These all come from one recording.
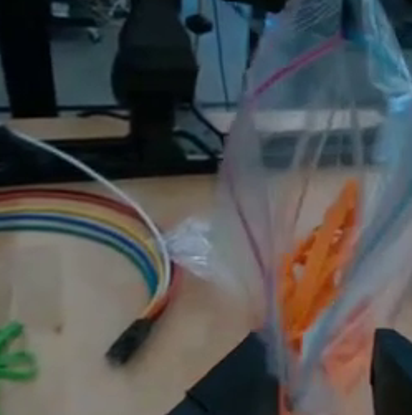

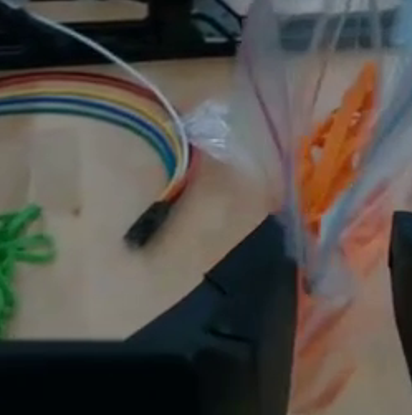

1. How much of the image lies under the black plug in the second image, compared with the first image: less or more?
more
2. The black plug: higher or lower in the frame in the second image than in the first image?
higher
